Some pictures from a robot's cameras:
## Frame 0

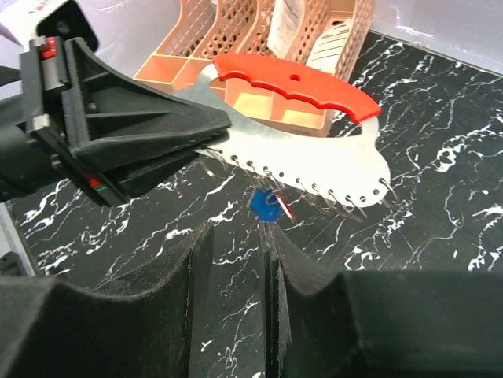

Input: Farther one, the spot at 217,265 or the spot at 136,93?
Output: the spot at 217,265
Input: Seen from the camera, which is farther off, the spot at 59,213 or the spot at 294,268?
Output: the spot at 59,213
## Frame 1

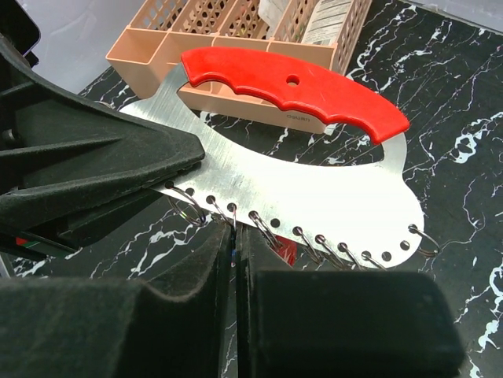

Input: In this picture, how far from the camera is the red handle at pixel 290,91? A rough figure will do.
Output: 15 cm
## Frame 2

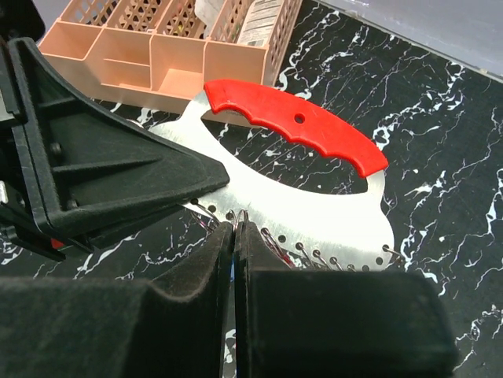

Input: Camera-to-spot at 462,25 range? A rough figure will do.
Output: 44 cm
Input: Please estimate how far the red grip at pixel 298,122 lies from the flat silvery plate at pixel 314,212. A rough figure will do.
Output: 6 cm
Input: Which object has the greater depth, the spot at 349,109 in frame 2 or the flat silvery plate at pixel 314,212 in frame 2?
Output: the spot at 349,109 in frame 2
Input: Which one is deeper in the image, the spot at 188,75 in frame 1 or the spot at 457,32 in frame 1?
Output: the spot at 457,32 in frame 1
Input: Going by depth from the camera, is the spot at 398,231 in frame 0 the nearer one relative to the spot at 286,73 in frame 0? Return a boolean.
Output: false
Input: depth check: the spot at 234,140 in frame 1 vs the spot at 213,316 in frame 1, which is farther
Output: the spot at 234,140 in frame 1
